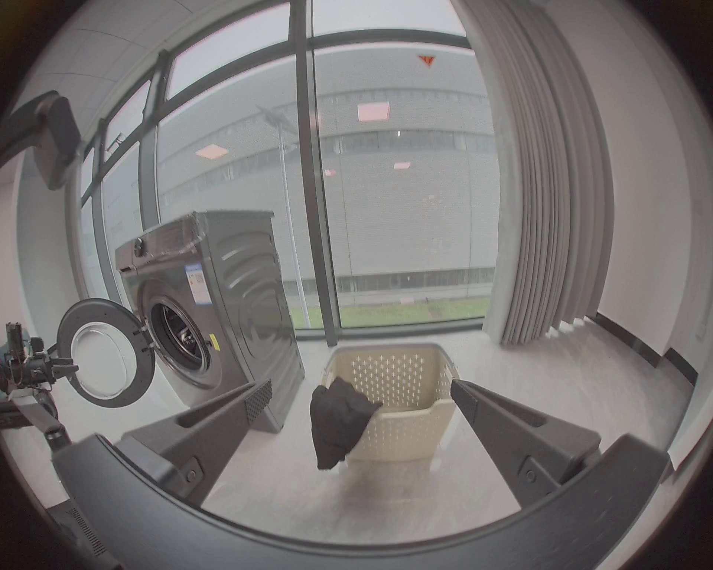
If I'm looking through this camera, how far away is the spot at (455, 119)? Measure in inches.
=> 32 in
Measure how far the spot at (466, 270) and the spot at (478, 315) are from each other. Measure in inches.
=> 15 in
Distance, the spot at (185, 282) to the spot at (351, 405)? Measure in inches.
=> 21 in
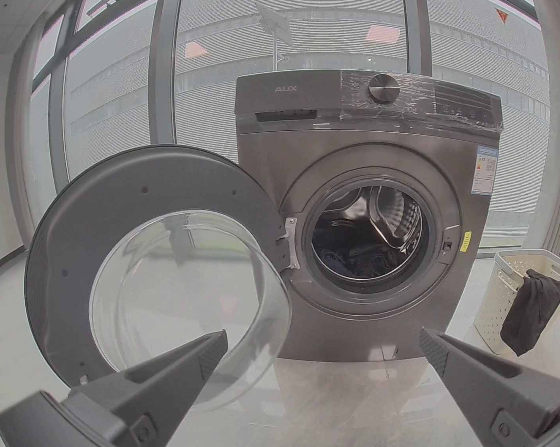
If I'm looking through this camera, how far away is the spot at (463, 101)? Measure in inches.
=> 11 in
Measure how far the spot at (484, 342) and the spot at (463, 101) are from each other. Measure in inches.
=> 35 in
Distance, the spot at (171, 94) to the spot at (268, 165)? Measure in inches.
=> 47 in
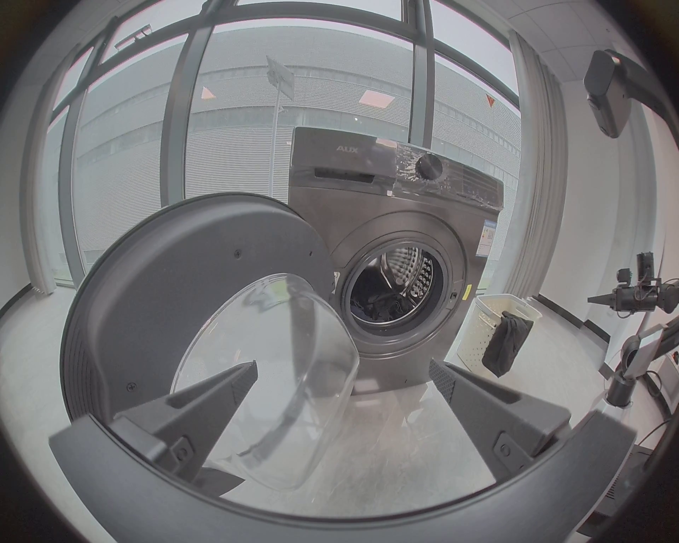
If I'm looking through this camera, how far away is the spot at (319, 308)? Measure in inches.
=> 10 in
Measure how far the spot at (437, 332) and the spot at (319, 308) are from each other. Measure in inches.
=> 20 in
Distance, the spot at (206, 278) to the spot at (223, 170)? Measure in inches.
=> 44 in
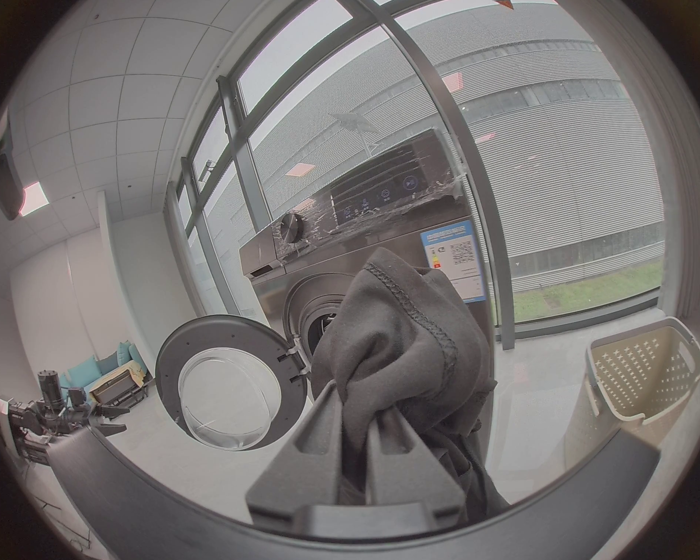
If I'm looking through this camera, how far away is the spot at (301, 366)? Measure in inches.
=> 21 in
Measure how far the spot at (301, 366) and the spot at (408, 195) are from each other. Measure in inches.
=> 21 in
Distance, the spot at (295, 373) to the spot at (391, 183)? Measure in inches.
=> 21 in
